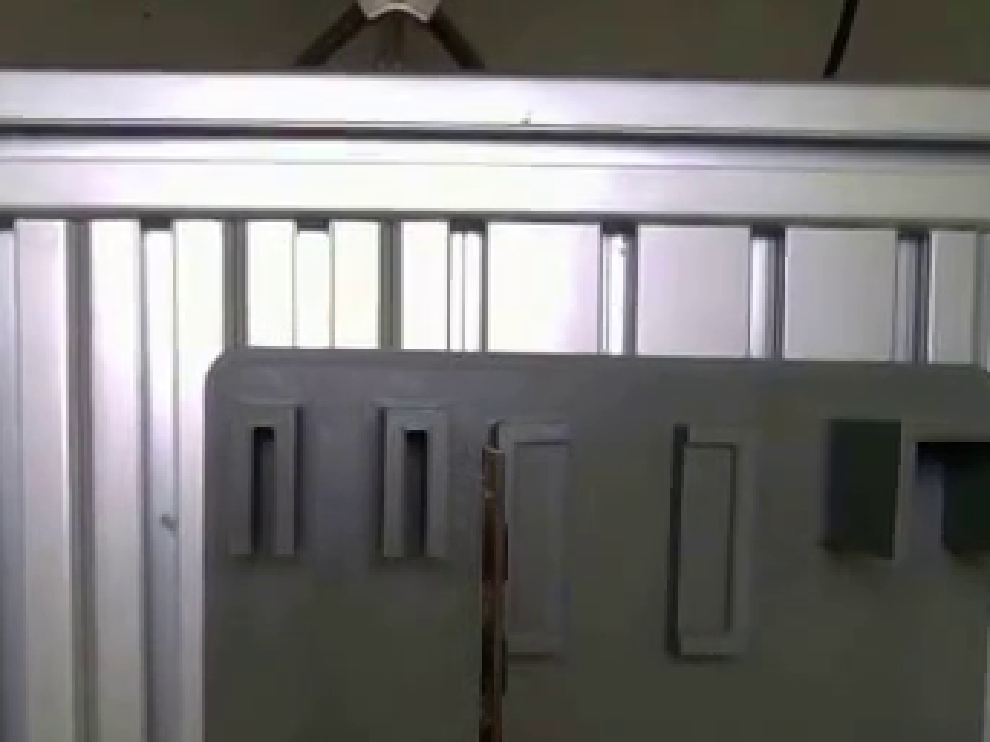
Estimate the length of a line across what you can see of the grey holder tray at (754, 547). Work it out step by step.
Physical size ≈ 20.5 cm
Edge pixels: (210, 640), (986, 659)
Apparent size = √((986 - 210)² + (659 - 640)²) = 776 px
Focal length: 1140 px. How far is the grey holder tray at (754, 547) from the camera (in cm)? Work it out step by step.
Distance from the camera = focal length · physical size / apparent size = 1140 · 20.5 / 776 = 30.1 cm
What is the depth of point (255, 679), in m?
0.29
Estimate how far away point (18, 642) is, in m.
0.30
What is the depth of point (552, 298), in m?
0.29
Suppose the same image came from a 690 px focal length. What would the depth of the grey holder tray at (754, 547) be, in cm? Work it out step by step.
Distance from the camera = focal length · physical size / apparent size = 690 · 20.5 / 776 = 18.2 cm
